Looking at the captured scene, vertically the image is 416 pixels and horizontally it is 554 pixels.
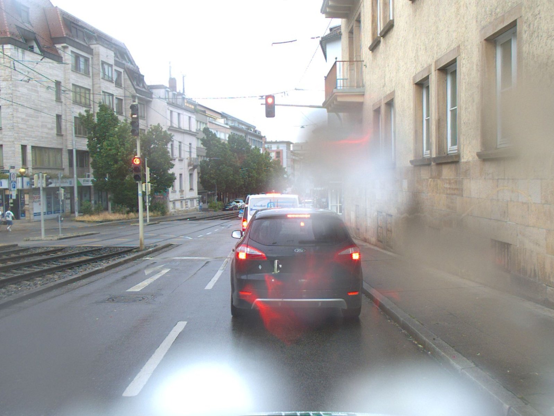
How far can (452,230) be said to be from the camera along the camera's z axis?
1107 cm

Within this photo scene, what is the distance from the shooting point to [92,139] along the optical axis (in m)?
56.0

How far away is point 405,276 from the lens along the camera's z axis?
10759 millimetres

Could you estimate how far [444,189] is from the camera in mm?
11502

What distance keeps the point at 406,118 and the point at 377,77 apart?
4.04 m

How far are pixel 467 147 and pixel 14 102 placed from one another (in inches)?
1838

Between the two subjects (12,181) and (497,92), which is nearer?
(497,92)

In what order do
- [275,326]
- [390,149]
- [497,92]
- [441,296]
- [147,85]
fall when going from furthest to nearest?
[147,85] → [390,149] → [497,92] → [441,296] → [275,326]

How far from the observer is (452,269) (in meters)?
11.2

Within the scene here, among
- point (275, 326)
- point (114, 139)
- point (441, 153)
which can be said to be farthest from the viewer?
point (114, 139)

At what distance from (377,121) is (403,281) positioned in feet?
30.8

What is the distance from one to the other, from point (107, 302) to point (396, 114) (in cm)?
973

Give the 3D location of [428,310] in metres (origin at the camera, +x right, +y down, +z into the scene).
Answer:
(2.02, 1.30, 7.44)

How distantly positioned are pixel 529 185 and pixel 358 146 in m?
14.5

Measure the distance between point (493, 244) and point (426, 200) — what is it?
3.76 metres

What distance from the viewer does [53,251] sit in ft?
73.1

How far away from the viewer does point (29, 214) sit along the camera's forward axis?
165 ft

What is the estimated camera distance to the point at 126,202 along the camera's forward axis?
197 ft

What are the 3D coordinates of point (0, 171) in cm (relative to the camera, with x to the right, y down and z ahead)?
(-2399, -305, 4868)

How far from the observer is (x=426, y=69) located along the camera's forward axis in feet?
41.3

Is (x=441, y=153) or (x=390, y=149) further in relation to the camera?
(x=390, y=149)

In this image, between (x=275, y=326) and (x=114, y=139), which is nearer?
(x=275, y=326)

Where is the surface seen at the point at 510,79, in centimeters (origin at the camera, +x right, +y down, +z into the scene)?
(383, -200, 911)
